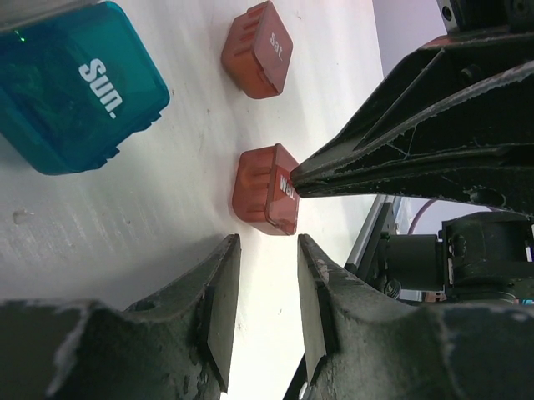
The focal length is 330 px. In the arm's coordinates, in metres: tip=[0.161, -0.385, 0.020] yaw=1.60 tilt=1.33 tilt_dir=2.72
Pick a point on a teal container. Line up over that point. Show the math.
Teal container: at (82, 85)
Spot straight below the gripper: (238, 242)
Offset right in the picture ≈ -0.093 m
Offset up in the picture ≈ 0.030 m
Picture right, in the arm's axes = (cos(yaw), sin(yaw)) = (cos(1.60), sin(1.60)) = (-0.029, 1.000)
Picture up, in the arm's axes = (-sin(yaw), cos(yaw)) = (-1.000, -0.029)
Move = offset right × picture right + offset up × picture up = -0.093 × (-0.029, 1.000) + 0.030 × (-1.000, -0.029) = (-0.027, -0.094) m
New position = tip + move = (0.161, -0.385) + (-0.027, -0.094) = (0.134, -0.479) m
Distance to move = √((-0.027)² + (-0.094)²) = 0.098 m
Lined up before the move (within 0.02 m)? 0.098 ≥ 0.02, so no
